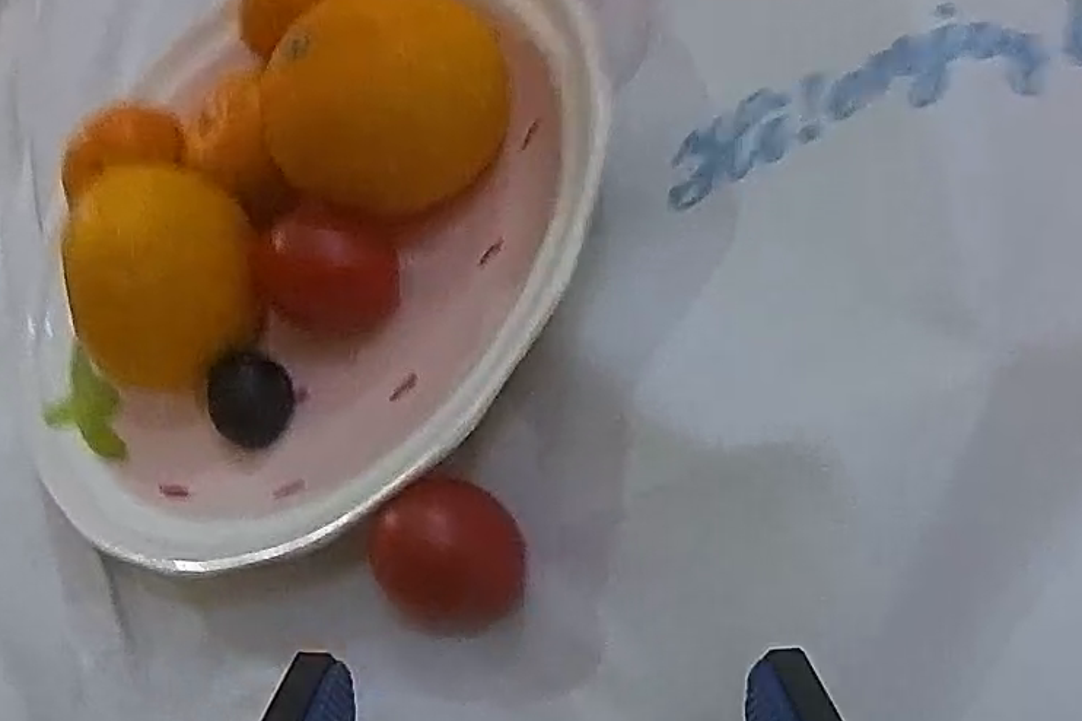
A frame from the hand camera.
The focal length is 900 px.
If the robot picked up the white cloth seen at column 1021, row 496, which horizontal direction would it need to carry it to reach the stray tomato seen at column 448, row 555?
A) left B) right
A
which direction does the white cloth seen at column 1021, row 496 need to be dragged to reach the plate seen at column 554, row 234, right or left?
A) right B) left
B
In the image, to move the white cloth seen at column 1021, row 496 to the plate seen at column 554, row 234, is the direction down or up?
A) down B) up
B
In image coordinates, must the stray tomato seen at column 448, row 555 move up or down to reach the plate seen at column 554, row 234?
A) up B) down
A
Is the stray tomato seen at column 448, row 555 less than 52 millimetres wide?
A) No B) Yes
B
